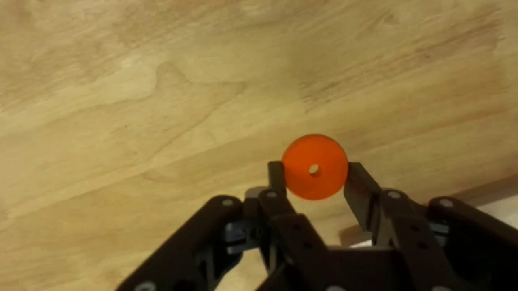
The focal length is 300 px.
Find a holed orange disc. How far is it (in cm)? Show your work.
Pixel: (315, 162)
Opposite edges: (311, 134), (321, 199)
Span in pixels = √((321 − 311)² + (199 − 134)²) = 66 px
Actual span ≈ 3.6 cm
Depth = focal length × actual span ÷ span in pixels = 300 × 3.6 ÷ 66 = 16.4 cm
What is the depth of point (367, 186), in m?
0.138
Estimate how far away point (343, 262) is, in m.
0.087
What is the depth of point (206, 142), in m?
0.227
